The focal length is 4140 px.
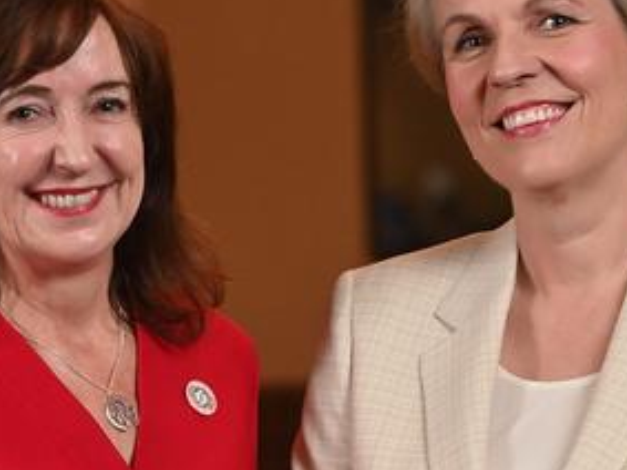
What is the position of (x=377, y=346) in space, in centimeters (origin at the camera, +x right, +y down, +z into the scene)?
(6, 11, 416)

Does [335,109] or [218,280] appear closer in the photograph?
[218,280]

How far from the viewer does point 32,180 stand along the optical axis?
3855 mm

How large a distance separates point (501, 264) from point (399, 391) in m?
0.17

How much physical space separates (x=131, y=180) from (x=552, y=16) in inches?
17.3

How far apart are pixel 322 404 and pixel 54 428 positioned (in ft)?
1.29

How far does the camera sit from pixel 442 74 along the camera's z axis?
13.5 ft

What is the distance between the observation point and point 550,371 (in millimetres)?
4013

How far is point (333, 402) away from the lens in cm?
415

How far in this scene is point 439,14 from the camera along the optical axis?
4.00 meters

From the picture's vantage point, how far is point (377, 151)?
43.1ft

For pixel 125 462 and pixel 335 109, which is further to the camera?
pixel 335 109

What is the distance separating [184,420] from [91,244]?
264mm

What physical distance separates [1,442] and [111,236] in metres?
0.24

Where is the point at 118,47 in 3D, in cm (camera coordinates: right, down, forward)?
(-19, -18, 394)

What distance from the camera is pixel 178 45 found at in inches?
480

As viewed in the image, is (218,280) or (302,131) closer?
(218,280)

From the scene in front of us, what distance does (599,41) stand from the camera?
3.84 m

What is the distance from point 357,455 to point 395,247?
9423 mm

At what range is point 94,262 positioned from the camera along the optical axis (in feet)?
13.2

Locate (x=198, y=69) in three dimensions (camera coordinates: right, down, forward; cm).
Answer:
(-34, -49, 1223)
